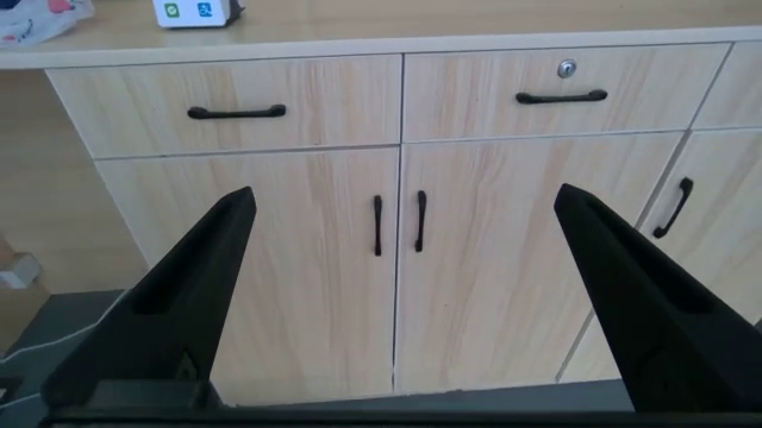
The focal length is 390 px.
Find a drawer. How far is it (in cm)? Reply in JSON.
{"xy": [464, 87], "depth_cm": 53.5}
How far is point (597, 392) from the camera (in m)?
1.14
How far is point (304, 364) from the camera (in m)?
1.00
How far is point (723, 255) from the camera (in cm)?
83.4
